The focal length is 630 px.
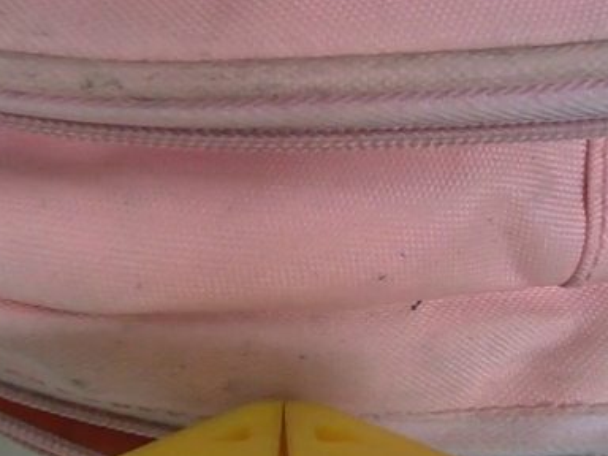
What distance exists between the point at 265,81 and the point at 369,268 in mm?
29

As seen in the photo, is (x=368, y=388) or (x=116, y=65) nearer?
(x=116, y=65)

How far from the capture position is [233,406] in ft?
0.321

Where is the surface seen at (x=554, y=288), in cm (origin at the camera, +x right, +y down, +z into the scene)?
(3.9, 1.0, 10.1)

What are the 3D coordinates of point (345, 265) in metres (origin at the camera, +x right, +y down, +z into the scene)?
(0.006, 0.005, 0.085)

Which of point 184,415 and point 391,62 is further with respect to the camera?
point 184,415

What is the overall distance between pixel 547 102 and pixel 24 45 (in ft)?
0.214

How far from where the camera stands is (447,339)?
0.097 m

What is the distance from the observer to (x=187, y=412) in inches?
3.86

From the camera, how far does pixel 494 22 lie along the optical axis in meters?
0.077

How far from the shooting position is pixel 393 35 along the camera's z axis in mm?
76

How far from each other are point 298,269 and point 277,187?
11 mm

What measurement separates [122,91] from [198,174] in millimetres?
15

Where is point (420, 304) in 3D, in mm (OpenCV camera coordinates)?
(17, 11, 95)

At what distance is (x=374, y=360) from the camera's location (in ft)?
0.310

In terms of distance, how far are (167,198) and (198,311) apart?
0.017 meters

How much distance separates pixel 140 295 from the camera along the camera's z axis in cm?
8.5

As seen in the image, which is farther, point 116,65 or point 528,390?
point 528,390

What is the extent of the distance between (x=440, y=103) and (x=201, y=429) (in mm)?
51

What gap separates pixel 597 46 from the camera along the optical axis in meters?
0.079

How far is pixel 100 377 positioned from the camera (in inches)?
3.74
